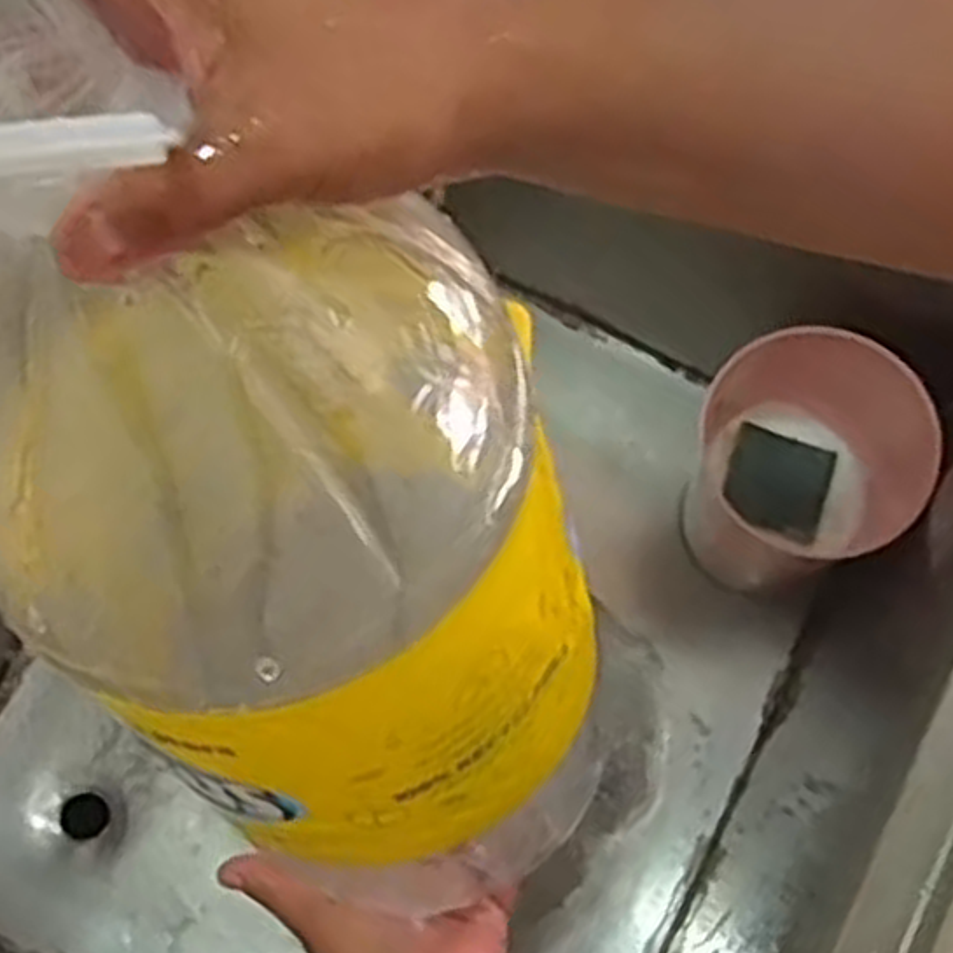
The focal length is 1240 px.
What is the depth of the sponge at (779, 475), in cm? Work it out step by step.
Endpoints: (726, 464), (827, 499)
Actual size ≈ 7.6 cm
Size in pixels = √((827 - 726)² + (499 - 464)²) = 107 px
Depth = focal length · actual size / size in pixels = 1240 · 7.6 / 107 = 88.1 cm
